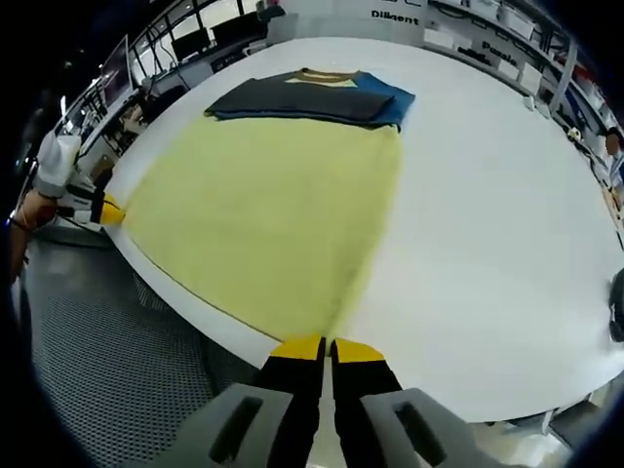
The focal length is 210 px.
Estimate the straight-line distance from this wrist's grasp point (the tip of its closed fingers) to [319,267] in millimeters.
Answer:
44

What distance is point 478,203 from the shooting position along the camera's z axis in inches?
6.44

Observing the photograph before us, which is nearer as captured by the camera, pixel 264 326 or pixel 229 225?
pixel 264 326

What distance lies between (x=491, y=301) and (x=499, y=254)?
4.7cm

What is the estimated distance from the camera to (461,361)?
0.324 ft

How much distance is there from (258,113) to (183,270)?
0.841ft

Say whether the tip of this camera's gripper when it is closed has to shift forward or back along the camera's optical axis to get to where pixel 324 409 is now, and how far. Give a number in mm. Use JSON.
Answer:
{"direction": "back", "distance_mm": 34}

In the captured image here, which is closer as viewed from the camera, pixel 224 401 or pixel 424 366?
pixel 224 401

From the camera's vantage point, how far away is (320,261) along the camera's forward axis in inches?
5.60

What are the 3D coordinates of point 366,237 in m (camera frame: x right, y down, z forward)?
(0.031, -0.005, 0.150)

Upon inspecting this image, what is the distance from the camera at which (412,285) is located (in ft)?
0.43

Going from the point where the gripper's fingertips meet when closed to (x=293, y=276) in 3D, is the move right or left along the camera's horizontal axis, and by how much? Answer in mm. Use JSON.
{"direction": "left", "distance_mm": 31}

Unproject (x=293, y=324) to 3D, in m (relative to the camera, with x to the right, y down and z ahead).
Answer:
(-0.019, 0.051, 0.122)

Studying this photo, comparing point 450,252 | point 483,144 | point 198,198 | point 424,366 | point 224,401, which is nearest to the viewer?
point 224,401

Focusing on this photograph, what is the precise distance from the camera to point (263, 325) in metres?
0.12

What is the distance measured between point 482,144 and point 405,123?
133 millimetres

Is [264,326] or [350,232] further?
[350,232]

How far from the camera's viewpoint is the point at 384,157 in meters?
0.19

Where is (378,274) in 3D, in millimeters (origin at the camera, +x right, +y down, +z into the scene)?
(38, 21, 137)

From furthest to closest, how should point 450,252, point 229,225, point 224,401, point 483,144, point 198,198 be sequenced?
1. point 483,144
2. point 198,198
3. point 229,225
4. point 450,252
5. point 224,401

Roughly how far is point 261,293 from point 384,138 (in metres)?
0.20

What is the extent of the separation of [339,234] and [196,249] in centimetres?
12.4

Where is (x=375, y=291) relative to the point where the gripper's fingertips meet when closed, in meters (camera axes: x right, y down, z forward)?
(0.024, -0.024, 0.004)

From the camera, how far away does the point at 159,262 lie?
0.15 m

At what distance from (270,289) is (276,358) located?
59mm

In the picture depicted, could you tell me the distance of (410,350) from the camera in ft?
0.36

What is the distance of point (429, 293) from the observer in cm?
12.7
